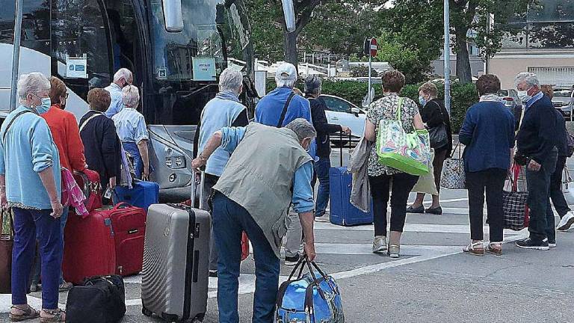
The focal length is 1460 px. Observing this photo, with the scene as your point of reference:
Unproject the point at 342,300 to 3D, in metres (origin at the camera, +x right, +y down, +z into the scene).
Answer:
(0.47, 1.18, 12.34)

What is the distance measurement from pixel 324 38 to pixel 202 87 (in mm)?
41884

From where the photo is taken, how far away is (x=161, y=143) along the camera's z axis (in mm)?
20094

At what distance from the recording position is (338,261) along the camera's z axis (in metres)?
15.2

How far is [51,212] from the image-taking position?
34.2ft

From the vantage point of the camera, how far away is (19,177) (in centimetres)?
1032

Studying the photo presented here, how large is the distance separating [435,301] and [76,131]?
3.33 meters

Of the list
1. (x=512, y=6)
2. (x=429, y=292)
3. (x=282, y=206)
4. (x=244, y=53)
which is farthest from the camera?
(x=512, y=6)

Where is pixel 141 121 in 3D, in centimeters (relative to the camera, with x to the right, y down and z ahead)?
(-168, -46, 1686)

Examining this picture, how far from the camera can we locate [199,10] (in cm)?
2096

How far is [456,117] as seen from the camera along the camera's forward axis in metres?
52.6

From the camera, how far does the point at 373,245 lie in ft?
51.9

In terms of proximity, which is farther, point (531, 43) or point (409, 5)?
point (531, 43)

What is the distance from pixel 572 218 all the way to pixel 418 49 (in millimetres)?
39797

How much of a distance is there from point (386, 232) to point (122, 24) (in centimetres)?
596

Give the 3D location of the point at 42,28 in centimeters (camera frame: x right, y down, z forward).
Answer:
(-335, -181, 2001)

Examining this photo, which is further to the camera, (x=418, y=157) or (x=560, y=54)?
(x=560, y=54)

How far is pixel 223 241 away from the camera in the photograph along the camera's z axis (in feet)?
31.7

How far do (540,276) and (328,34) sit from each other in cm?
4846

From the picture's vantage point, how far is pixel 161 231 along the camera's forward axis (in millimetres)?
10395

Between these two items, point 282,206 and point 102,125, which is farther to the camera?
point 102,125

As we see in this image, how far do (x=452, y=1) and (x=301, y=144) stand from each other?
45.5 metres

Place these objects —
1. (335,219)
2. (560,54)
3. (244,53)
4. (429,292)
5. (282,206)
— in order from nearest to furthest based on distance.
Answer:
(282,206) → (429,292) → (335,219) → (244,53) → (560,54)
